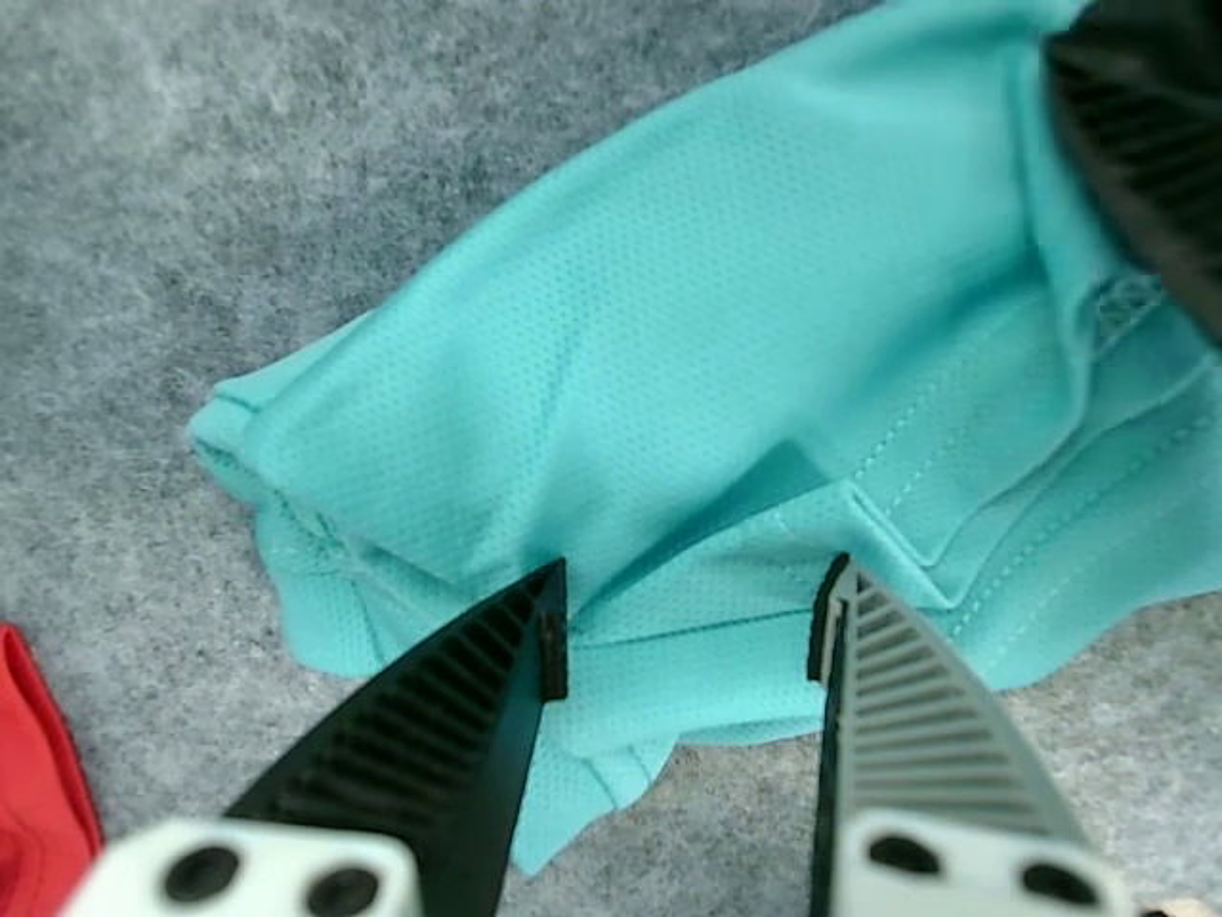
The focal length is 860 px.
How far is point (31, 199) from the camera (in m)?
0.14
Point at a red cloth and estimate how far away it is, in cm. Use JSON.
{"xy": [48, 822], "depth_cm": 17.7}
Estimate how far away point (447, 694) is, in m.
0.10
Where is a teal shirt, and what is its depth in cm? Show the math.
Location: (825, 314)
Endpoints: (293, 650), (1127, 264)
Apparent size = √((1127 − 293)² + (650 − 264)²) = 919 px
Actual size ≈ 14.2 cm
Distance from the camera = focal length × actual size / apparent size = 860 × 14.2 / 919 = 13.3 cm
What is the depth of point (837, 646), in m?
0.11
